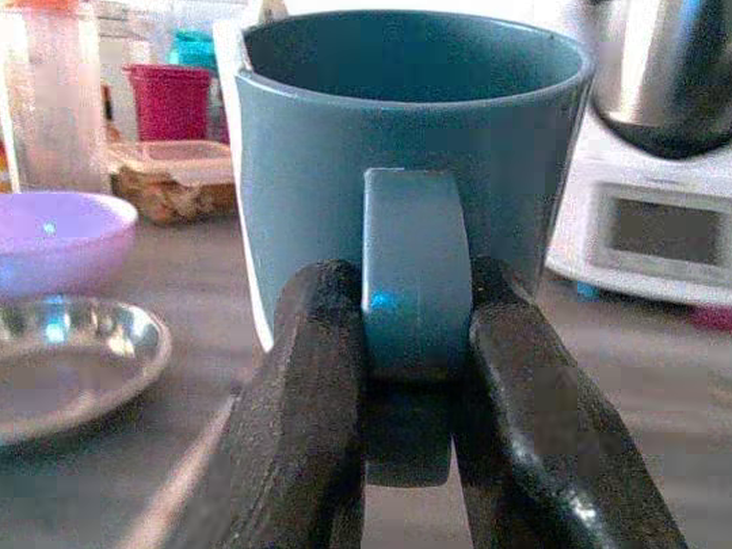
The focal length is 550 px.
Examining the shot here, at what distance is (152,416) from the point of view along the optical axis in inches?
11.32

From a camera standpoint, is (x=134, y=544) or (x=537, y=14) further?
(x=537, y=14)

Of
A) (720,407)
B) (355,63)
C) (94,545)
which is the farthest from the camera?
(720,407)

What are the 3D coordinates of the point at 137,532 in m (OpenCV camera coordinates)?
(-0.092, 0.104, 0.223)

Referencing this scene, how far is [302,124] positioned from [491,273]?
40 millimetres

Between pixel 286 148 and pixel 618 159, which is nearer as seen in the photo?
pixel 286 148

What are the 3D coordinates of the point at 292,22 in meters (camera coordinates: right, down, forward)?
(-0.019, -0.066, 0.139)

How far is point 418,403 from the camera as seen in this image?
77 millimetres

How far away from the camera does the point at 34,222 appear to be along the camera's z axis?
45.1 cm

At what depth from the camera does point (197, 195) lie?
1.891 ft

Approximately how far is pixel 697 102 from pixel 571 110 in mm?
451

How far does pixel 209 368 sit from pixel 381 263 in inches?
10.93

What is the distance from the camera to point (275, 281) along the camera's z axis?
117 millimetres

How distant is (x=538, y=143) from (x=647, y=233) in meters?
0.428

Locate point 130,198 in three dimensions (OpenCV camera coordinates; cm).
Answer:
(-24.4, -7.9, 56.1)

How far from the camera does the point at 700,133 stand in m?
0.473

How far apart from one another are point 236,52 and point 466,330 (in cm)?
7.4

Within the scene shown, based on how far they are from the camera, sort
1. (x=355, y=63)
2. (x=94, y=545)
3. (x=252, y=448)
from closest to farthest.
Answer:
(x=252, y=448) < (x=355, y=63) < (x=94, y=545)

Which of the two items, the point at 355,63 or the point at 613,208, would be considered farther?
the point at 613,208

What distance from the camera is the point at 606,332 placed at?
422 mm

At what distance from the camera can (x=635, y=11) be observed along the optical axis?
1.518 ft

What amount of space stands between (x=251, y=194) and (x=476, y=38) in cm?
8.0

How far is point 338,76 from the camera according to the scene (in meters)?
0.154
